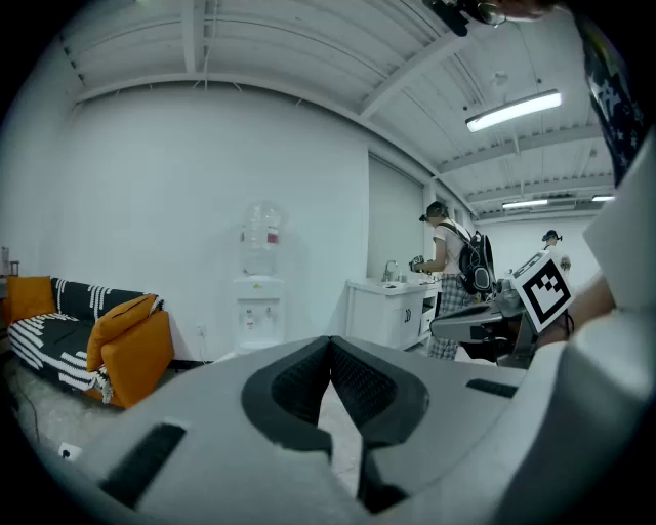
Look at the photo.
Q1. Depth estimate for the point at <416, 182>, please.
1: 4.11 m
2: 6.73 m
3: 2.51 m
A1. 3

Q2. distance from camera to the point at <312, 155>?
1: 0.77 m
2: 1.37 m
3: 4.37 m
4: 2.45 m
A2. 2

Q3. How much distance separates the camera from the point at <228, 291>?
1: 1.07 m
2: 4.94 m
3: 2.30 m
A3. 1

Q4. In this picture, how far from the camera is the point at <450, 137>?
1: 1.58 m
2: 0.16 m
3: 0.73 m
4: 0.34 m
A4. 1

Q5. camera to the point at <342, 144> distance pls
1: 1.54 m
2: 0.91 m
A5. 1

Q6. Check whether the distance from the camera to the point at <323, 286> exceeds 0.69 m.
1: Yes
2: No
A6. 1

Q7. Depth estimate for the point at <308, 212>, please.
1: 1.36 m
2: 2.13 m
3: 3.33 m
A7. 1

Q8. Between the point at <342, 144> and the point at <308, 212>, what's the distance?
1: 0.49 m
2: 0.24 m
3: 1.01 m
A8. 3

